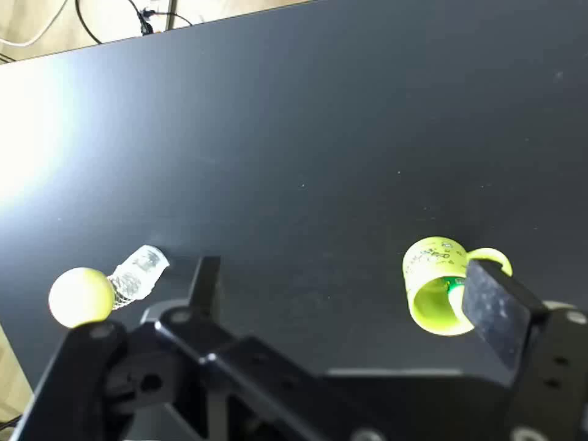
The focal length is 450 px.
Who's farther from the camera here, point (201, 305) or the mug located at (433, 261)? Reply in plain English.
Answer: In terms of distance to the camera, between point (201, 305) and the mug located at (433, 261) the larger belongs to the mug located at (433, 261).
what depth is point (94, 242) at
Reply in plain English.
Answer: Point (94, 242) lies at roughly 675 mm from the camera.
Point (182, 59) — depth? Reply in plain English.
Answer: In camera coordinates, point (182, 59) has a depth of 549 mm.
